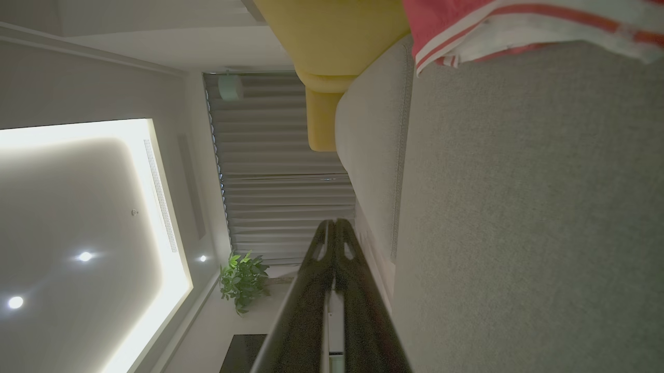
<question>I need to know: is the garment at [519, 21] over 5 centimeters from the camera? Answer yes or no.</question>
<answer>yes</answer>
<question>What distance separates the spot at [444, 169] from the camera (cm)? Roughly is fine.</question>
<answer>Around 24 centimeters.</answer>
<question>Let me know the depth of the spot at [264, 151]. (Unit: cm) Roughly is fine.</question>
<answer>363 centimeters, roughly.</answer>
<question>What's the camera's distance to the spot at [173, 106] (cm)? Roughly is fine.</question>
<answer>Close to 308 centimeters.</answer>
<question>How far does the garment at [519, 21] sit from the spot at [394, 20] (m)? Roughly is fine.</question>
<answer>About 0.54 meters, straight-line.</answer>
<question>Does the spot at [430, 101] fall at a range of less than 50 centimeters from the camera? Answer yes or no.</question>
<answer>yes</answer>
